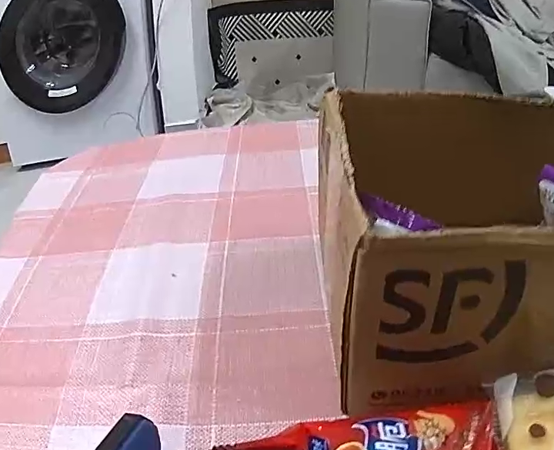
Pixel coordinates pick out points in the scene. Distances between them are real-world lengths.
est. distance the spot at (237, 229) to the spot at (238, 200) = 53 mm
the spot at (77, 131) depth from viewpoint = 2076 mm
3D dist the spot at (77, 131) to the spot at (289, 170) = 1869 mm
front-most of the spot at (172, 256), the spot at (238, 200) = the spot at (172, 256)
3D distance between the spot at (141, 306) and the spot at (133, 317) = 12 mm
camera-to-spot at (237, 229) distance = 427 mm
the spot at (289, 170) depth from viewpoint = 523 mm
